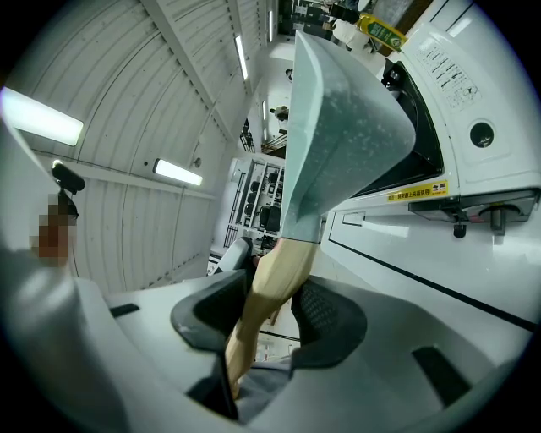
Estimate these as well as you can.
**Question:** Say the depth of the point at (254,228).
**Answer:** 3.43 m.

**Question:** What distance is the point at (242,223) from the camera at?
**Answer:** 3.63 m.

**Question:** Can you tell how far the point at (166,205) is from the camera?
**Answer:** 1.99 m.

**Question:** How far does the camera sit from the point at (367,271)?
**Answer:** 0.22 m.

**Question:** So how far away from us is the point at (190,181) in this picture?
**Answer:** 2.05 m.

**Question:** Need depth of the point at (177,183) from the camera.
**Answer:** 2.07 m.

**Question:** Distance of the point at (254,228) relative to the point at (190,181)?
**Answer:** 1.98 m.

